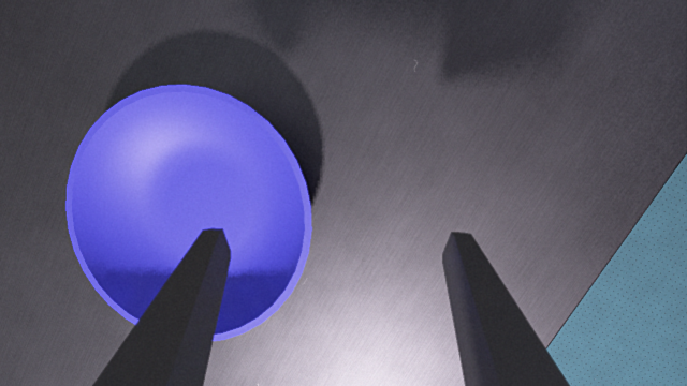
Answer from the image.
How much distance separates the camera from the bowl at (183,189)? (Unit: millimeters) 183
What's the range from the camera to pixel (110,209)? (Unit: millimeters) 178
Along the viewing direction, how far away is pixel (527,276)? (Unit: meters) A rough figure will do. 0.17
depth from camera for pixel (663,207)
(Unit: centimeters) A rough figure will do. 82
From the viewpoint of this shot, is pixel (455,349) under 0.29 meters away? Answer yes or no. yes
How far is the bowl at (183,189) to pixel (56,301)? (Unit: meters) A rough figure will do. 0.11
